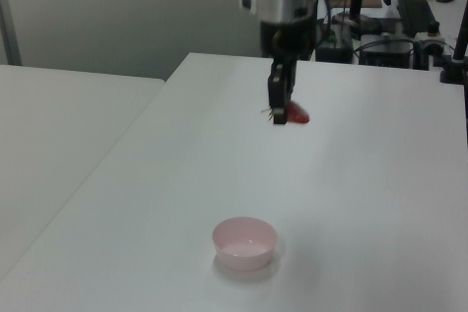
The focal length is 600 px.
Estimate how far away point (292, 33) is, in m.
0.93
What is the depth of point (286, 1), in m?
0.90
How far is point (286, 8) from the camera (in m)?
0.91
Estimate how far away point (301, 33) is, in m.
0.94
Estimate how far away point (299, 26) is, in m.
0.94
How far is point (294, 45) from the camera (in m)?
0.94
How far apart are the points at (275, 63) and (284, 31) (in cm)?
5.3
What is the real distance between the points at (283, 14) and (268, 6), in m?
0.03
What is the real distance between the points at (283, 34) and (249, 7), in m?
0.08
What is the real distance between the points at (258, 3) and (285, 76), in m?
0.12
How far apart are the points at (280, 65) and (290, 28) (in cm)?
6.1
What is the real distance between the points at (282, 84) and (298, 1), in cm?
12.4
